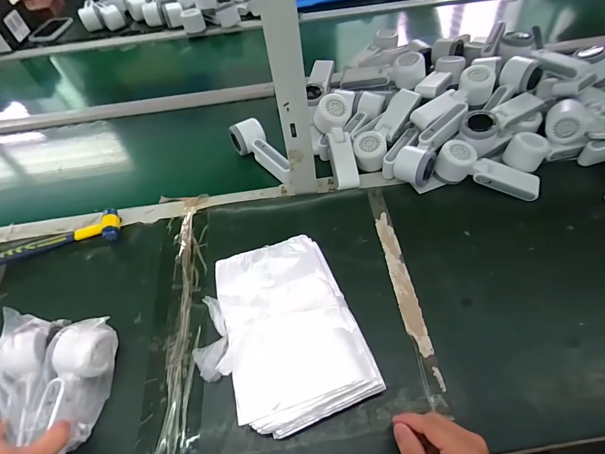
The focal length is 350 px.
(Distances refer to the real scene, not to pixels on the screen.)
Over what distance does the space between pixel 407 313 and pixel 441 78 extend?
1.487 feet

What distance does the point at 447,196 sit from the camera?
599mm

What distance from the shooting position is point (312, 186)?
0.591 metres

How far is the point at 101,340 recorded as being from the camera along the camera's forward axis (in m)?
0.448

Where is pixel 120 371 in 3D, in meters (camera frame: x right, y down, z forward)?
(-0.235, 0.188, 0.467)

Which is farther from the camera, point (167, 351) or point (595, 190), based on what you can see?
point (595, 190)

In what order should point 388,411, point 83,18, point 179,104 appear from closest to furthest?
point 388,411 < point 179,104 < point 83,18

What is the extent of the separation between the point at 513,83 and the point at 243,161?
518mm

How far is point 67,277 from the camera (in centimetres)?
55.8

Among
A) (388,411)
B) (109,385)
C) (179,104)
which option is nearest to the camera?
(388,411)

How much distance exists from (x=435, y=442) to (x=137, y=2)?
126.7 centimetres

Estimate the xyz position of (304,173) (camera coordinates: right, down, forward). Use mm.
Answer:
(4, -85, 565)

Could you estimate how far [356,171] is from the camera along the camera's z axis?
0.599 meters

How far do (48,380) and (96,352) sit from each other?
0.055 metres

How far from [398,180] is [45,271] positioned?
587 mm

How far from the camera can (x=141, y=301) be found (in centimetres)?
52.5

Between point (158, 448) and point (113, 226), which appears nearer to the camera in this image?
point (158, 448)

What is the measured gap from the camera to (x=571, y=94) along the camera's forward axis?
583 millimetres

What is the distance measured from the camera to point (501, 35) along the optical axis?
673 mm

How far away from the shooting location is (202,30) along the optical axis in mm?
1032

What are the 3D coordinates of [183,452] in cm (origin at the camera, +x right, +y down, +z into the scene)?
(-13.3, 25.4, 39.8)

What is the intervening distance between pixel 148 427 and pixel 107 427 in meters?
0.051

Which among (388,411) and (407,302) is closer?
(388,411)
